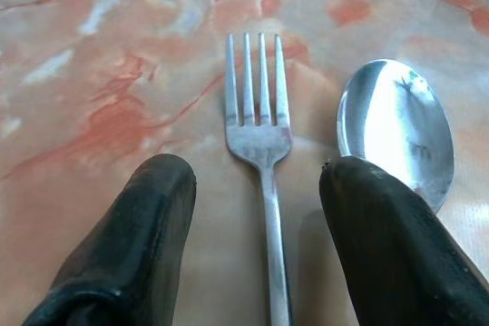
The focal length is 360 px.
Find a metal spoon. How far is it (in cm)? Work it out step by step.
Location: (392, 123)
Opposite edges: (344, 92), (453, 158)
Size in the image = √((453 - 344)² + (158 - 92)²) = 127 px
Real size ≈ 4.3 cm
Depth = focal length × real size / size in the image = 360 × 4.3 / 127 = 12.2 cm
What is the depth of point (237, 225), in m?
0.112
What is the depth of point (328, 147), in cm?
13.0
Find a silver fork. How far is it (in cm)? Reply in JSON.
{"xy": [261, 144], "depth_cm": 12.9}
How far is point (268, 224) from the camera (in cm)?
11.2
